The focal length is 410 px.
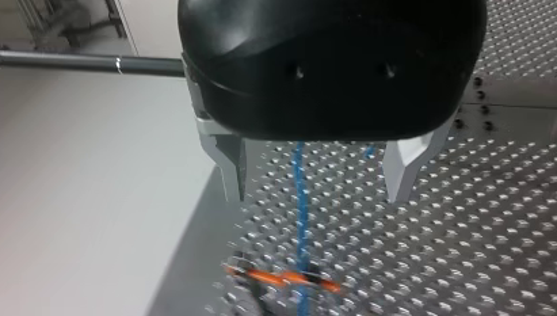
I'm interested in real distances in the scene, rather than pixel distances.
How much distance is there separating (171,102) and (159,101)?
0.063 metres

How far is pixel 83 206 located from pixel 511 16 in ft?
4.333

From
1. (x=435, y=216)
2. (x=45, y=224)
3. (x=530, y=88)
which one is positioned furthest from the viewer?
(x=45, y=224)

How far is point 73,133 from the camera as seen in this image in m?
1.716

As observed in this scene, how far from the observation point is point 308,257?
34.6cm

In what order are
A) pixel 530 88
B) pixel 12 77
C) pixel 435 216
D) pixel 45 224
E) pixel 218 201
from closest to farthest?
1. pixel 435 216
2. pixel 218 201
3. pixel 530 88
4. pixel 45 224
5. pixel 12 77

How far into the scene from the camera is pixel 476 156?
418 mm

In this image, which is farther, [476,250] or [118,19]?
[118,19]

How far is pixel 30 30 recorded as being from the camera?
2.018 meters

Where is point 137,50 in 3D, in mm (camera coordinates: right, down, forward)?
(-690, -524, 2045)

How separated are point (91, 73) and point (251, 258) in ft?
6.516

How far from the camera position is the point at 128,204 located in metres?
1.386

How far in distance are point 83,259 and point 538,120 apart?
3.971 feet

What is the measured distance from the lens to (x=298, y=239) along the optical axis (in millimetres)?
360

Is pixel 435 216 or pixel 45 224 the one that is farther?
pixel 45 224

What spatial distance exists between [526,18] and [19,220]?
1.488 m

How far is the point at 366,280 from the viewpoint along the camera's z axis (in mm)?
324

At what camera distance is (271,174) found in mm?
428

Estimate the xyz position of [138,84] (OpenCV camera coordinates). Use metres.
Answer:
(-0.652, -0.342, 1.948)

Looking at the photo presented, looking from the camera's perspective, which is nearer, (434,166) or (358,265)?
(358,265)

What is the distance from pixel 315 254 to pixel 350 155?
0.132 metres

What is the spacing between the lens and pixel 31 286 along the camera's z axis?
1149 millimetres

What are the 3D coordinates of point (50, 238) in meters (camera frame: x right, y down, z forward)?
(-0.711, 0.250, 1.299)
